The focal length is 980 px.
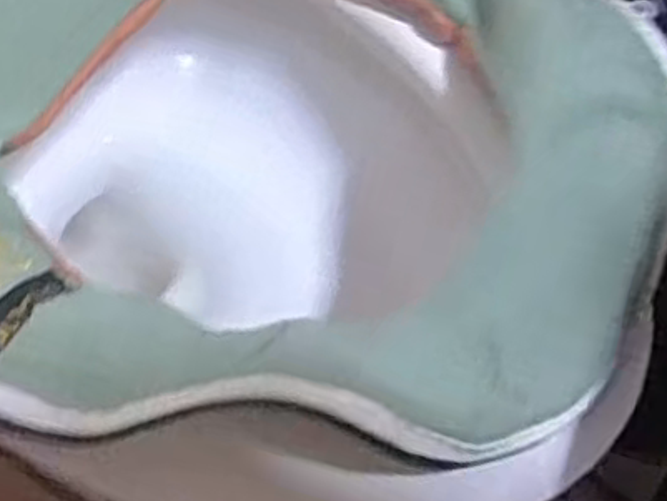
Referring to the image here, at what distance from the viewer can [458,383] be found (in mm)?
429

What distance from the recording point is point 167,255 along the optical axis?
0.699 m

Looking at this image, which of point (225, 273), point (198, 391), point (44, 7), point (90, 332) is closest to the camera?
point (198, 391)

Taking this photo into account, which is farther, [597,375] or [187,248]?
[187,248]

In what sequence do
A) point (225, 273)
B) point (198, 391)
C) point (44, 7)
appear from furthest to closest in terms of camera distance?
point (225, 273), point (44, 7), point (198, 391)

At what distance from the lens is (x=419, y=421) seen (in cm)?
39.6

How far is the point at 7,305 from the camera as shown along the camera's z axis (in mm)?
419

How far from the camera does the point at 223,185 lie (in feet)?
2.226

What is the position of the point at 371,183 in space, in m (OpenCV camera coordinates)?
(0.024, -0.043, 0.633)

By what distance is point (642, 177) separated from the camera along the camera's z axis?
0.463 m

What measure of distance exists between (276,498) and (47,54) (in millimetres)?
239

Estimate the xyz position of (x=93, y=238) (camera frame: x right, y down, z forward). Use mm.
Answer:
(-172, -8, 697)

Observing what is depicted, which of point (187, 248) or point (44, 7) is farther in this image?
point (187, 248)

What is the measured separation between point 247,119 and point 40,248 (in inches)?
9.33

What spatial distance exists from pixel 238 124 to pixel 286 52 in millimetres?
66

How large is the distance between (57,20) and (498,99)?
22.1 centimetres

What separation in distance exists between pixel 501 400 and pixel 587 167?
0.115 metres

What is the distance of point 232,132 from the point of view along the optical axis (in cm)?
66.2

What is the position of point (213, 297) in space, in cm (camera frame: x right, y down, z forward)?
(-8.5, 3.3, 70.0)

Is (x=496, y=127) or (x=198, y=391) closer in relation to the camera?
(x=198, y=391)

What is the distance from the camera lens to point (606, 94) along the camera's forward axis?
1.518ft

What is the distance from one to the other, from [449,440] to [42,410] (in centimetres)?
16.1

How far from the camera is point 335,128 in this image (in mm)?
634
